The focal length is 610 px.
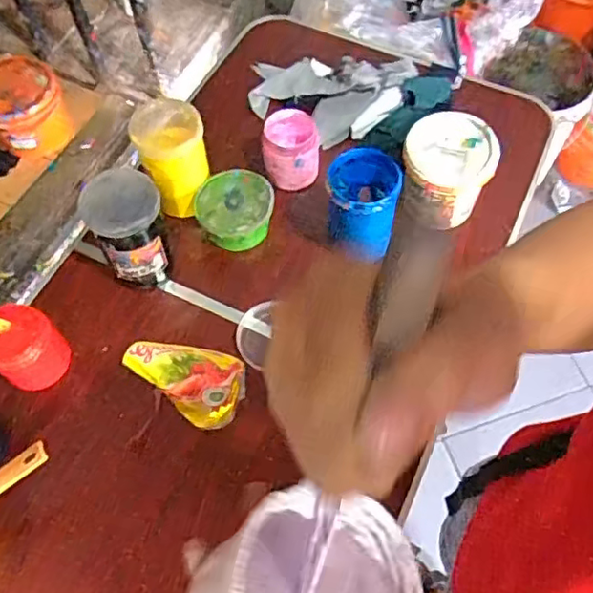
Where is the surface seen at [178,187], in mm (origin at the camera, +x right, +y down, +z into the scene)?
(-173, -161, 905)

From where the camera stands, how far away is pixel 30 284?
1.57 metres

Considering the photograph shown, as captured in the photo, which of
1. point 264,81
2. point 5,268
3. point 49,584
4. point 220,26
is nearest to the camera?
point 49,584

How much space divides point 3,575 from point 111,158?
1.28 meters

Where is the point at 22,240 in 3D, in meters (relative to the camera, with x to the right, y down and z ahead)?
(-0.698, -0.146, 1.594)

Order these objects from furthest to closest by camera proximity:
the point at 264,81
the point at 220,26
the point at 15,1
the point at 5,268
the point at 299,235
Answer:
1. the point at 220,26
2. the point at 15,1
3. the point at 5,268
4. the point at 264,81
5. the point at 299,235

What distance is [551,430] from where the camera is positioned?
1.861ft

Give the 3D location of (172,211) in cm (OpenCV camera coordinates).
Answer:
(-18.8, -13.0, 93.8)

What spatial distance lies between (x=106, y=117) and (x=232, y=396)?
125.4cm

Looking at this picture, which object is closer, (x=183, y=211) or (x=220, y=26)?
(x=183, y=211)

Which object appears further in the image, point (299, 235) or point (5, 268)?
point (5, 268)

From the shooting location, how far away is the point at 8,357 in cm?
76.5

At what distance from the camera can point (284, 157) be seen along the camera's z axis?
2.977 feet

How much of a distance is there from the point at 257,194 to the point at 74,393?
1.202 feet

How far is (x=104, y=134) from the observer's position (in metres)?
1.74

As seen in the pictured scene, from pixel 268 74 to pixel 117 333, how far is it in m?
0.53

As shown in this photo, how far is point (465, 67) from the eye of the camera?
4.911ft

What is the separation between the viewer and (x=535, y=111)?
106.5 cm

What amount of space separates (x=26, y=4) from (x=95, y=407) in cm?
152.9

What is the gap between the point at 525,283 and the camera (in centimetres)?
29.0

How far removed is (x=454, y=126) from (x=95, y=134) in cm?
118.9

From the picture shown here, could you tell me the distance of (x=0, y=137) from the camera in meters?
1.65

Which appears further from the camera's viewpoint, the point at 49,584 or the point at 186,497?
the point at 186,497
